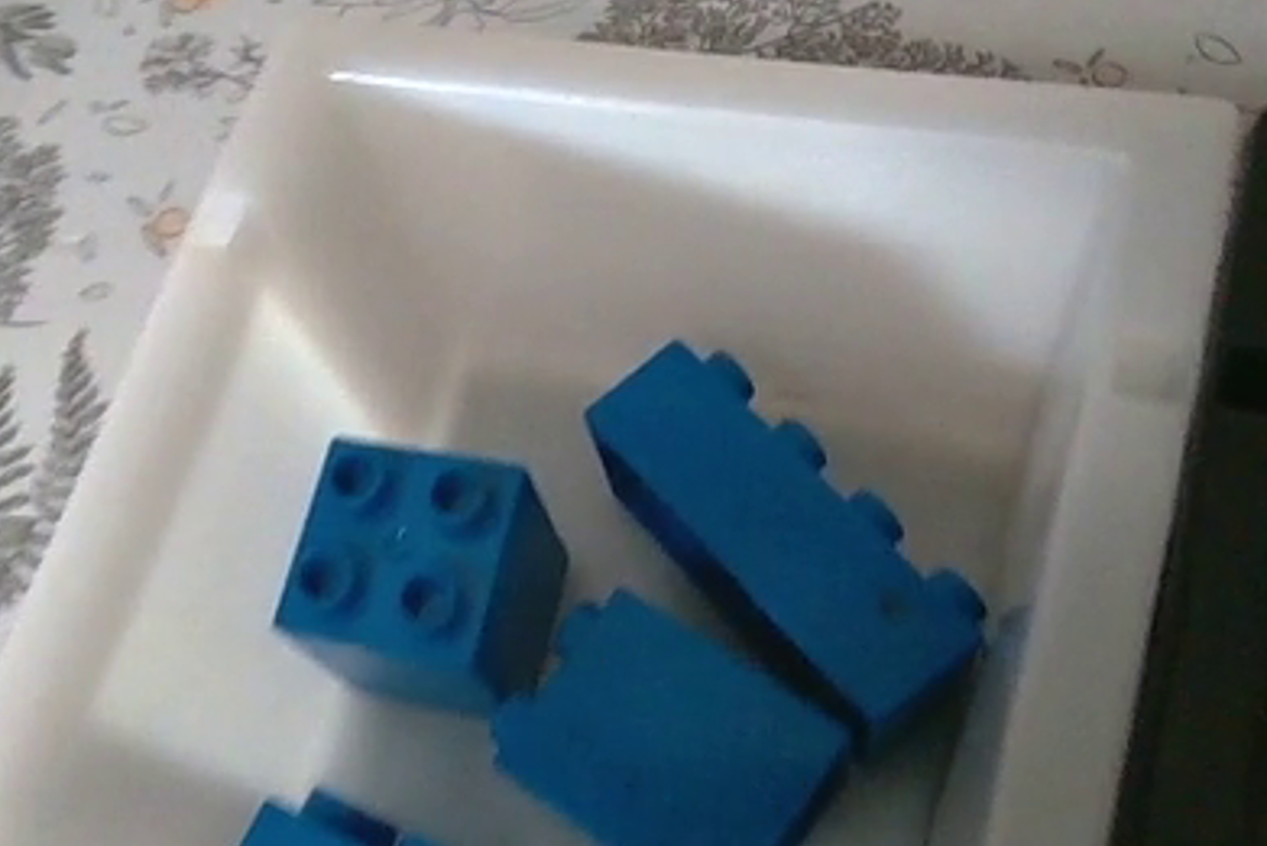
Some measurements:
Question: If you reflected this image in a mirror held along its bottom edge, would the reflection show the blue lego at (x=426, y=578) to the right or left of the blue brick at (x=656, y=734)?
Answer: left

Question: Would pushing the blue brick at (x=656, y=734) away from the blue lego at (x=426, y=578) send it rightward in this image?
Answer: yes

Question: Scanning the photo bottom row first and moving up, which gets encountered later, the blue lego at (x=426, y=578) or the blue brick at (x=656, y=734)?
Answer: the blue lego

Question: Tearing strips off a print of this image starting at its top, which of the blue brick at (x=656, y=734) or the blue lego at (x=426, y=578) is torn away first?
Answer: the blue lego

